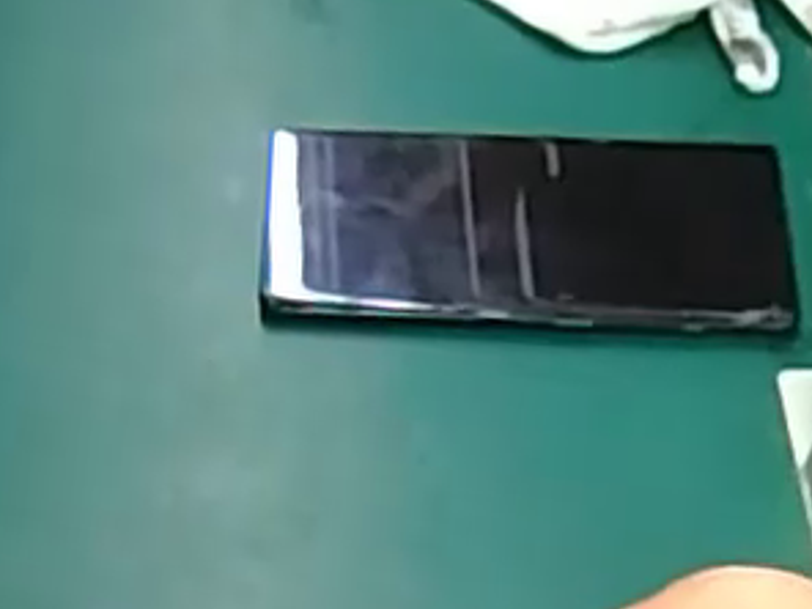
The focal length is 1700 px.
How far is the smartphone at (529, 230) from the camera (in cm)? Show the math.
Opposite edges: (263, 220), (791, 243)
True size parallel to the image plane ≈ 16.5 cm
Size in the image = √((791 − 263)² + (243 − 220)²) = 529 px
Distance from the camera = focal length × true size / size in the image = 1700 × 16.5 / 529 = 53.0 cm
